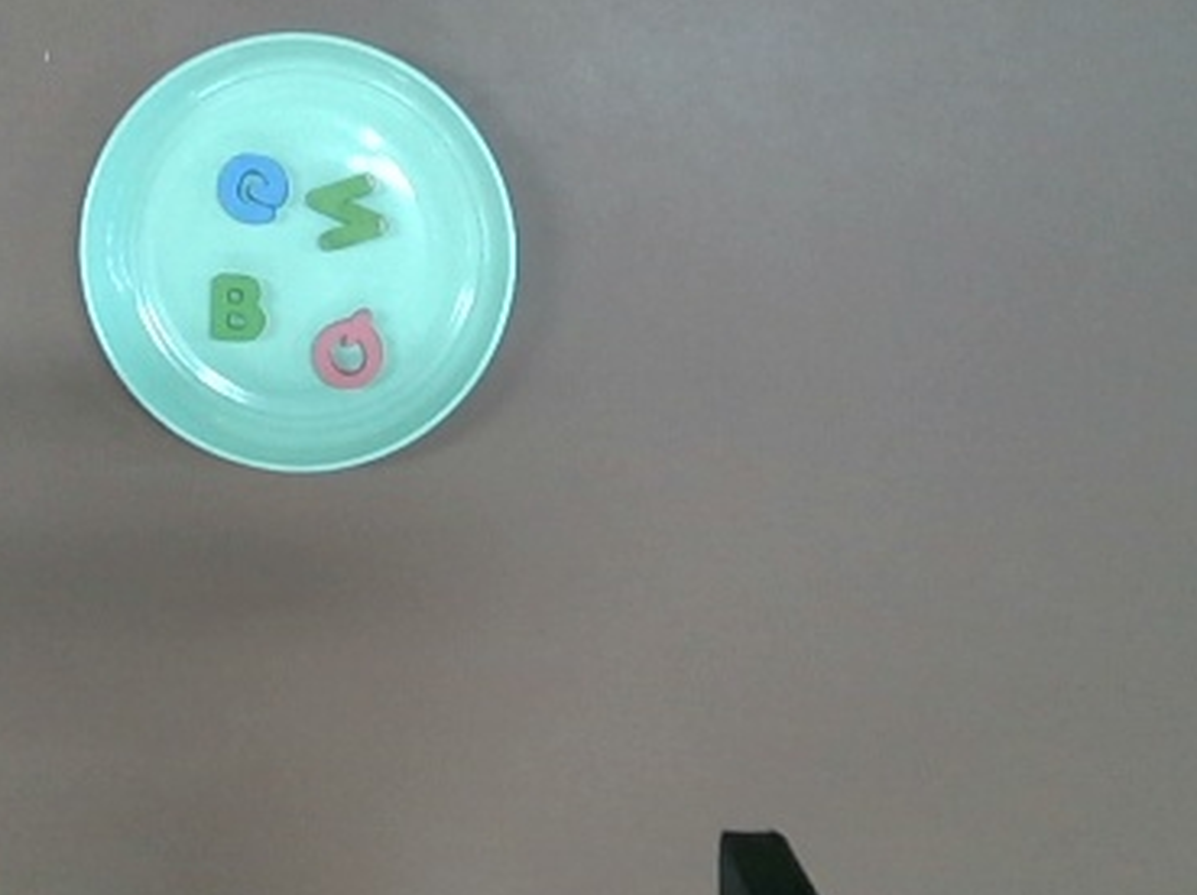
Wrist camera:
the sky blue plate width (real): 19.8 cm
the sky blue plate observed depth: 58.7 cm
